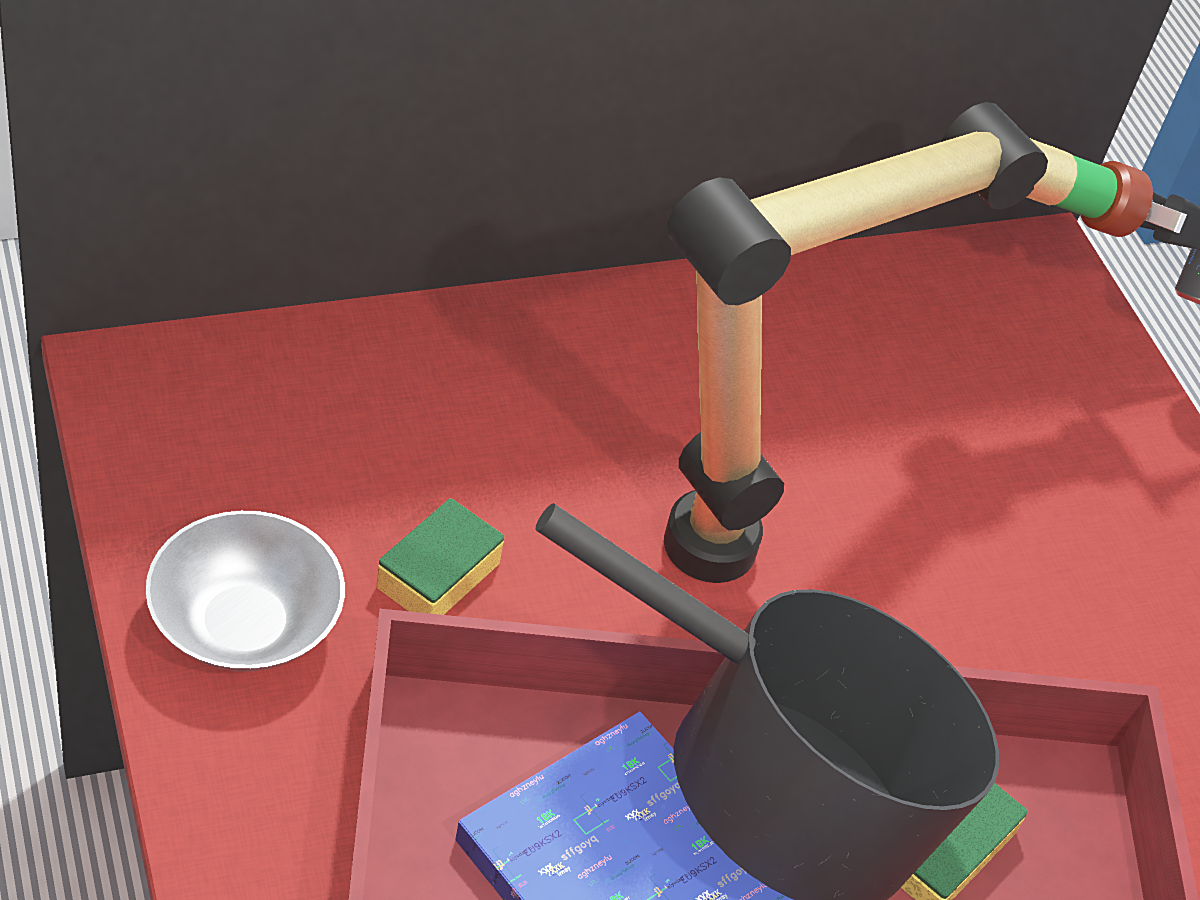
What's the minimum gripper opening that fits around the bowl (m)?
The real width of the bowl is roughly 0.15 m.
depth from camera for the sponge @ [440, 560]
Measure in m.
The scene depth at the sponge @ [440, 560] is 1.64 m.
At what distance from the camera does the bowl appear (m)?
From where the picture was taken, the bowl is about 1.64 m away.
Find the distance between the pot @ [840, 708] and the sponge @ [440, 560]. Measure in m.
The distance of the pot @ [840, 708] from the sponge @ [440, 560] is about 0.33 m.
